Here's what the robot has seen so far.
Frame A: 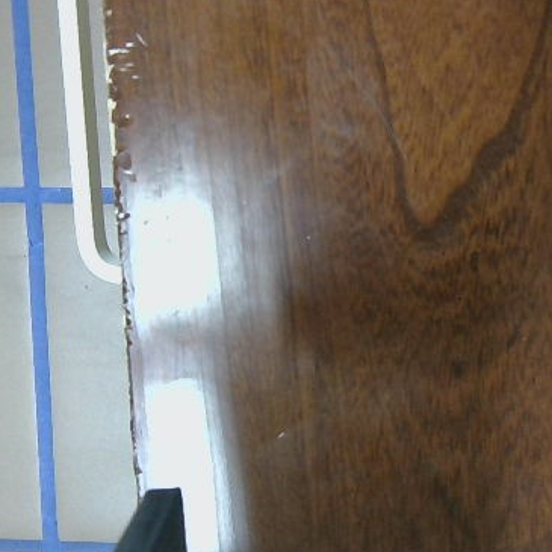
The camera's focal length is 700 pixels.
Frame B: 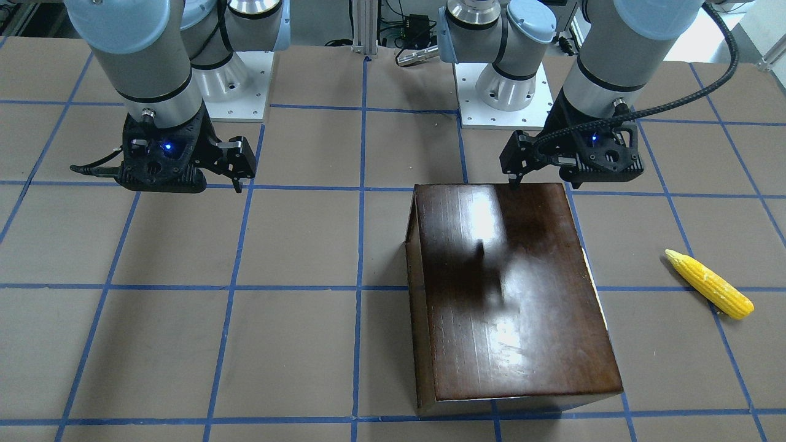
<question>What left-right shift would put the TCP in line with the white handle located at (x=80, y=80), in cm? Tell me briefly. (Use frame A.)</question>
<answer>That's 11.7 centimeters to the left.</answer>
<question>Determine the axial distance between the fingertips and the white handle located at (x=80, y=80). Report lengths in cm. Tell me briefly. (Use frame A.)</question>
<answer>13.2 centimeters along the approach axis.</answer>
